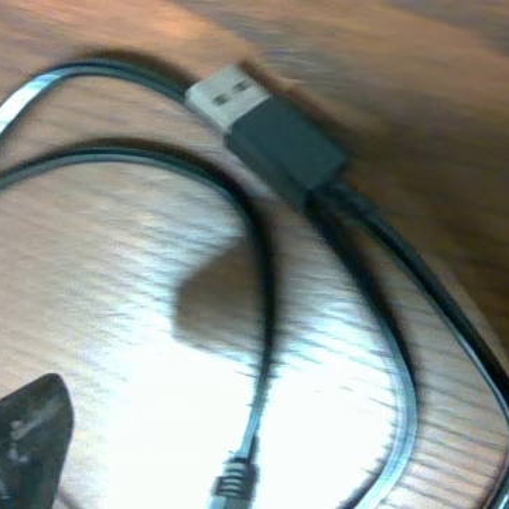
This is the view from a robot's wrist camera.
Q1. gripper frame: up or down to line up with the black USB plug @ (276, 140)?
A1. up

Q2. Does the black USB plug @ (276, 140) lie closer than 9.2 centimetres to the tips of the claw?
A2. yes

